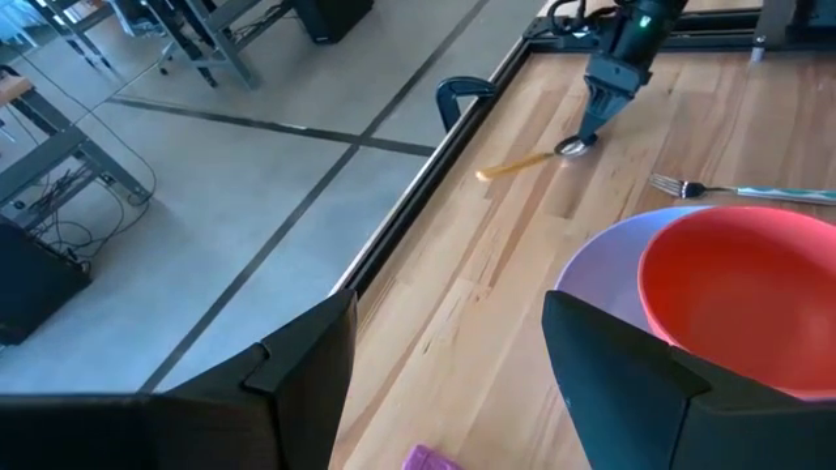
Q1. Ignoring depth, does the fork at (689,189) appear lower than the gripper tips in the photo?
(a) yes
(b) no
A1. b

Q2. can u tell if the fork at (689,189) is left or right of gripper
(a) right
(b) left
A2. a

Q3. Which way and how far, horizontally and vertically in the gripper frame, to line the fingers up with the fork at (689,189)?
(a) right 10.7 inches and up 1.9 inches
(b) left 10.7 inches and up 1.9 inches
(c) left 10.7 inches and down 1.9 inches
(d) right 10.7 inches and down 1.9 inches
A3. d

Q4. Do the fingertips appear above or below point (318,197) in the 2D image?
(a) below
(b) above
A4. a

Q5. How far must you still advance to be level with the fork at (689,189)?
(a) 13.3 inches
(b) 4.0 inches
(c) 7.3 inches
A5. a

